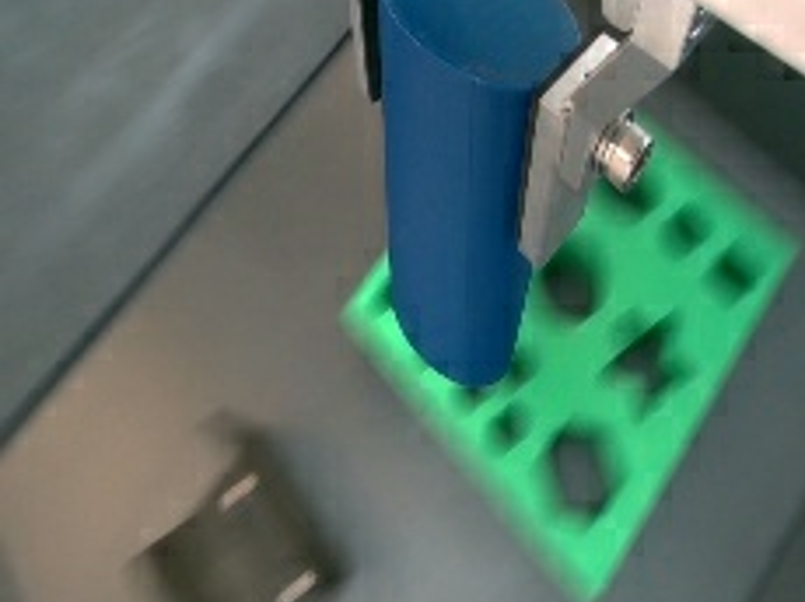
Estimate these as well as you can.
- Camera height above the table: 44.1 cm
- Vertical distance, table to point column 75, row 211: 5.2 cm
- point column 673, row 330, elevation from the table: 4.4 cm
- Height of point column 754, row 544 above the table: 0.0 cm
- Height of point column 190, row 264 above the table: 0.0 cm
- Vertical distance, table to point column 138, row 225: 2.4 cm
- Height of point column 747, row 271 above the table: 4.2 cm
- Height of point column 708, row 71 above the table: 3.1 cm
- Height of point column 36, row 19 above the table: 12.2 cm
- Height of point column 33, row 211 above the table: 6.7 cm
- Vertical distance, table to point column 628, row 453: 4.9 cm
